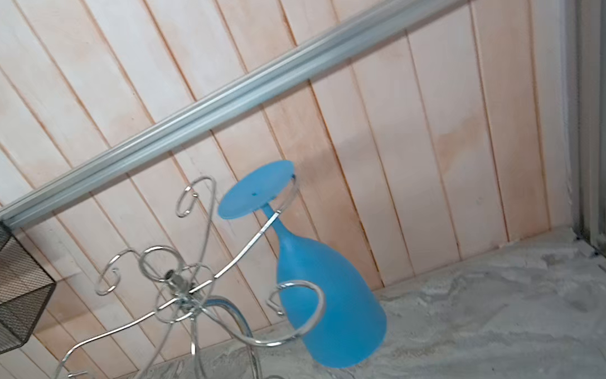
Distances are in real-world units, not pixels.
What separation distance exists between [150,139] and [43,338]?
48.8 centimetres

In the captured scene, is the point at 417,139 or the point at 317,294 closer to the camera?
the point at 317,294

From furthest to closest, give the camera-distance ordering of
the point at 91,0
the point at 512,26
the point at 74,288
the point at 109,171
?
the point at 74,288, the point at 512,26, the point at 109,171, the point at 91,0

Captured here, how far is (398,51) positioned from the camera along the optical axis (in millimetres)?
498

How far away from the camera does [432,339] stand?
1.833 feet

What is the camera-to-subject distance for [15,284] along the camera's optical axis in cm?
55.7

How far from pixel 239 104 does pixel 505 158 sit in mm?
378

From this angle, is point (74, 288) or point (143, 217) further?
point (74, 288)

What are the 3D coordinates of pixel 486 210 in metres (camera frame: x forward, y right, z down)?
(0.630, 0.253, 0.030)

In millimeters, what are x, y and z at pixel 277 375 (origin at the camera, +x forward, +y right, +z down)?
(577, -44, 267)

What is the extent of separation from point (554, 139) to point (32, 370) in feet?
3.15

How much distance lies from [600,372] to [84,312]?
27.97 inches

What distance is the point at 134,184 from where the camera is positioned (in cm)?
51.6

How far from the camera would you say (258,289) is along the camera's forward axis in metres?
0.64

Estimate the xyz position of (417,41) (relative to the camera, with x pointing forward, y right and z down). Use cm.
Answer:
(49.6, 12.7, -16.5)

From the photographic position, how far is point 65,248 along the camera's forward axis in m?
0.55

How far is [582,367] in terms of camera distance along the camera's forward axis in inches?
19.34

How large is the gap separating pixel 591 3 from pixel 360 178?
0.28m

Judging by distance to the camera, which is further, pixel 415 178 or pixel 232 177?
pixel 415 178

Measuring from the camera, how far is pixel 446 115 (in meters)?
0.55

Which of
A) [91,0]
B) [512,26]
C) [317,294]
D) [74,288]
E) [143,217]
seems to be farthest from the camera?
[74,288]

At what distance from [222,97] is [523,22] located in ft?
1.16

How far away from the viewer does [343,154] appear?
1.816 ft
